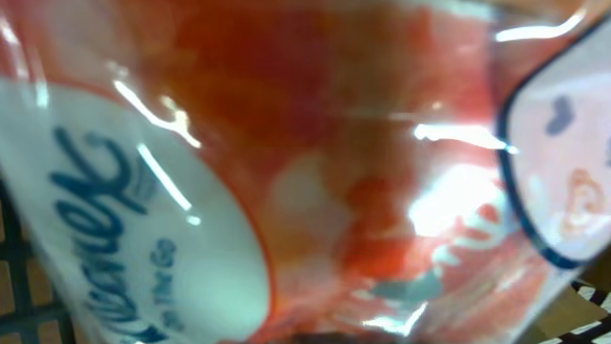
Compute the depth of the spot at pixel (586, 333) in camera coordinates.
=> 22.7 cm
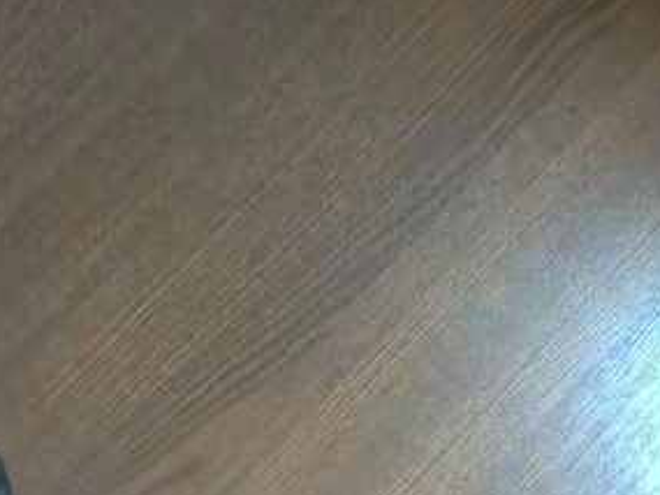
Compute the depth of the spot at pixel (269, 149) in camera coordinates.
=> 33.3 cm
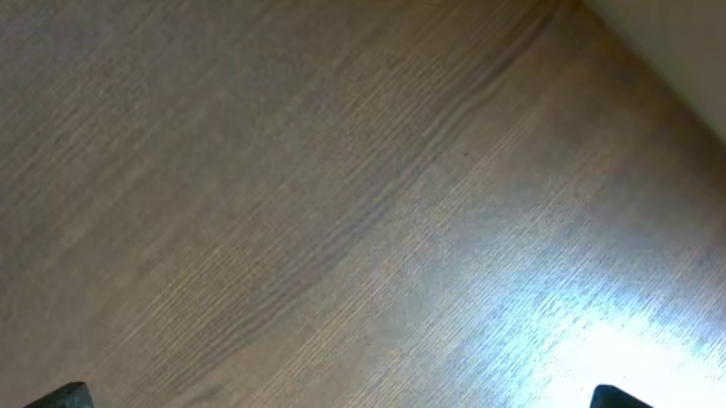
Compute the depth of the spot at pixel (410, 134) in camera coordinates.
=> 34.7 cm
